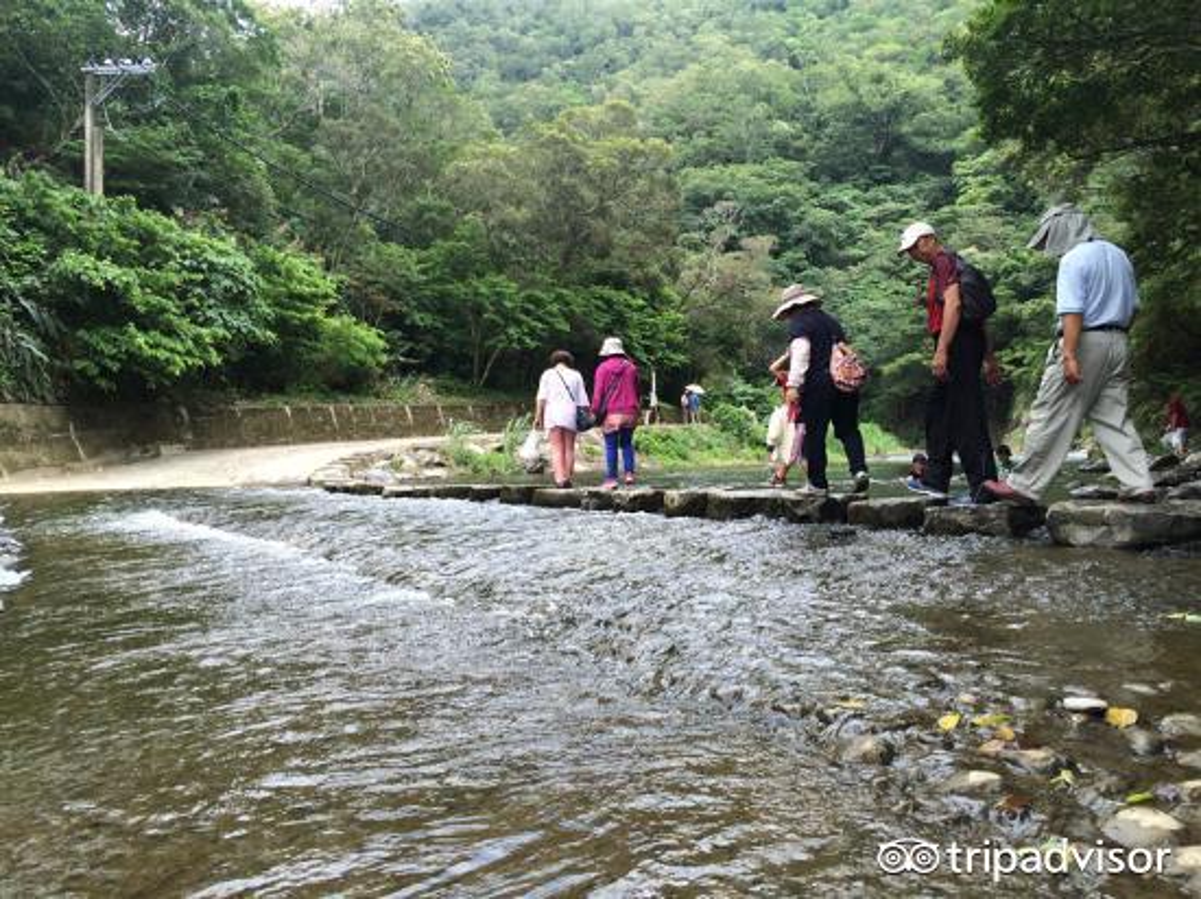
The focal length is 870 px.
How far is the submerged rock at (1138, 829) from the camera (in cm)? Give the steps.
Edge pixels: (1101, 826), (1184, 826)
Actual size: about 17.1 cm
Apparent size = 1184 - 1101 = 83 px
Depth = focal length * actual size / apparent size = 870 * 17.1 / 83 = 179.2 cm
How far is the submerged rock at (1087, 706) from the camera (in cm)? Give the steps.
Edge pixels: (1061, 703), (1108, 706)
Actual size: about 13.0 cm
Apparent size = sqrt((1108 - 1061)^2 + (706 - 703)^2) = 47 px
Depth = focal length * actual size / apparent size = 870 * 13.0 / 47 = 240.6 cm
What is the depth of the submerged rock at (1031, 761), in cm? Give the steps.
Edge pixels: (1002, 759), (1061, 756)
Actual size: about 14.4 cm
Apparent size = sqrt((1061 - 1002)^2 + (759 - 756)^2) = 59 px
Depth = focal length * actual size / apparent size = 870 * 14.4 / 59 = 212.3 cm
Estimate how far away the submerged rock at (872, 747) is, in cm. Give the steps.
Edge pixels: (843, 748), (897, 753)
Actual size: about 14.1 cm
Apparent size = sqrt((897 - 843)^2 + (753 - 748)^2) = 54 px
Depth = focal length * actual size / apparent size = 870 * 14.1 / 54 = 227.2 cm
